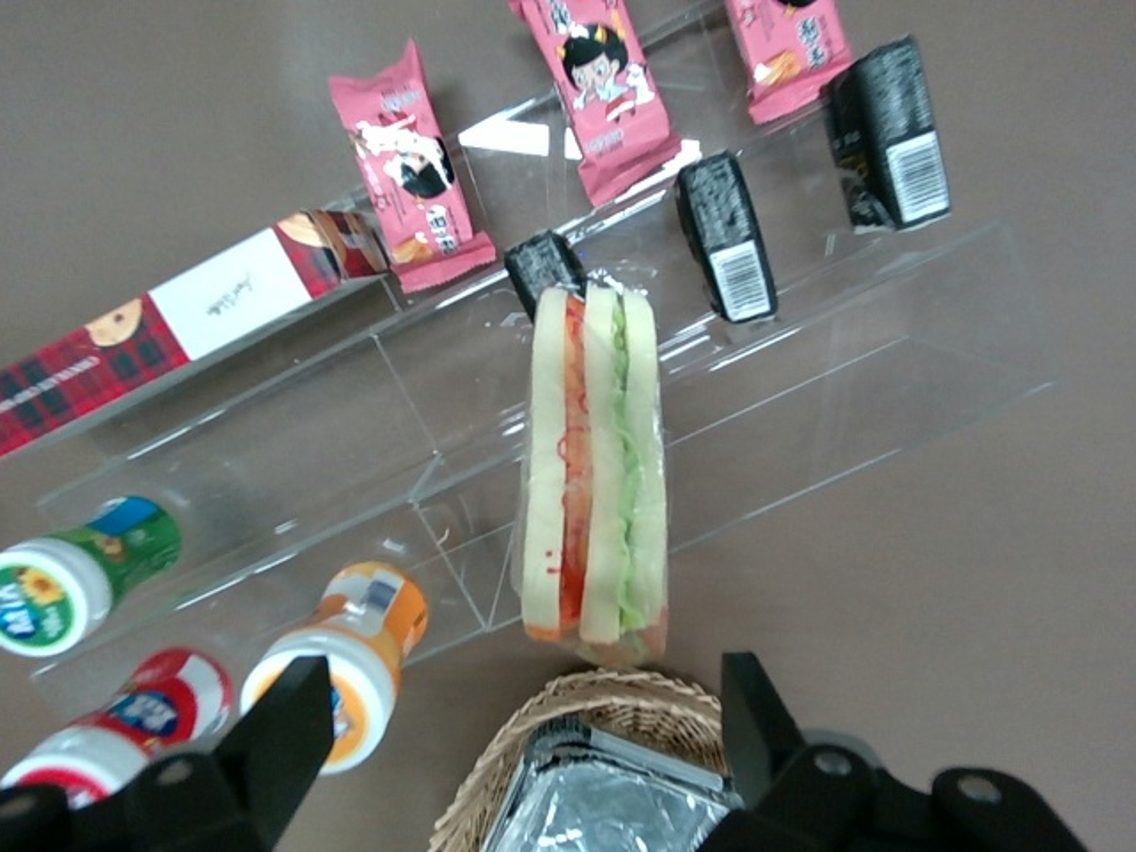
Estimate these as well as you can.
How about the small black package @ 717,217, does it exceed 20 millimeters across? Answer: Yes
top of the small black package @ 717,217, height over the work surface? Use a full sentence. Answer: Measured up from the work surface, the highest point of the small black package @ 717,217 is at 145 millimeters.
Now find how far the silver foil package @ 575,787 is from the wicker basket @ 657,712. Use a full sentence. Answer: The distance separating the wicker basket @ 657,712 and the silver foil package @ 575,787 is roughly 79 millimeters.
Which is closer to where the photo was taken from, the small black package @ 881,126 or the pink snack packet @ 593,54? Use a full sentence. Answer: In this photo, of the small black package @ 881,126 and the pink snack packet @ 593,54, the one closer to the camera is the small black package.
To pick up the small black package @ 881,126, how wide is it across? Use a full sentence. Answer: The true width of the small black package @ 881,126 is 44 millimeters.
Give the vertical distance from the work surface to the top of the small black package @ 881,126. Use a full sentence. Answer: Measured up from the work surface, the highest point of the small black package @ 881,126 is at 145 millimeters.
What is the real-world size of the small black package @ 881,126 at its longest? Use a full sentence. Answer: Physically, the small black package @ 881,126 is about 72 millimeters in length.
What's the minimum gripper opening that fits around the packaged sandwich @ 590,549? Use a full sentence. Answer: The packaged sandwich @ 590,549 has a width of 51 millimeters.
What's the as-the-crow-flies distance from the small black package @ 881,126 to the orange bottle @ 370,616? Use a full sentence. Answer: The direct distance between the small black package @ 881,126 and the orange bottle @ 370,616 works out to 296 millimeters.
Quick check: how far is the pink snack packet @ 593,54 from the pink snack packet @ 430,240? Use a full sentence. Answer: Between the pink snack packet @ 593,54 and the pink snack packet @ 430,240, the distance is 129 millimeters.
